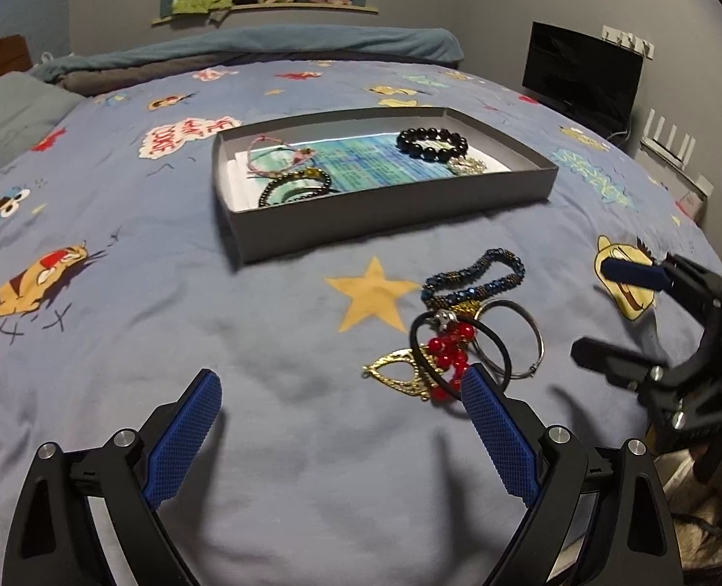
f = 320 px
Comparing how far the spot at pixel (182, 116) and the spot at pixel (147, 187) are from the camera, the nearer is the spot at pixel (147, 187).
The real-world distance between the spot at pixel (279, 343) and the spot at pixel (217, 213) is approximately 130 millimetres.
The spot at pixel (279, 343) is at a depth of 150 millimetres.
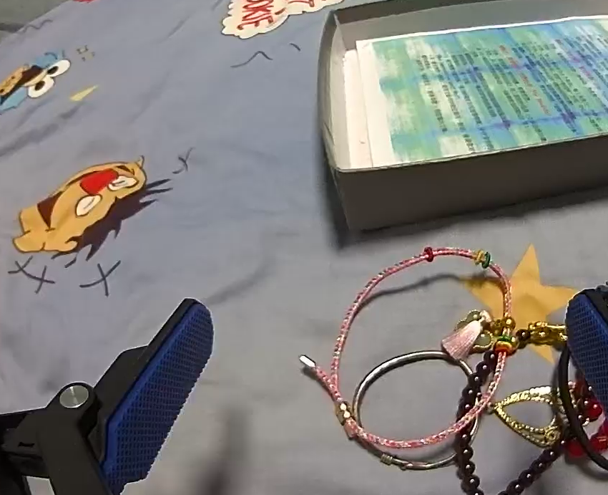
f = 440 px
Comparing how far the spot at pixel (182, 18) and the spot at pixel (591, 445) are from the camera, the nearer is the spot at pixel (591, 445).
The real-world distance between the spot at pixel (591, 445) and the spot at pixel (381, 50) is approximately 285 millimetres.
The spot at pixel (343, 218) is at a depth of 208 millimetres.
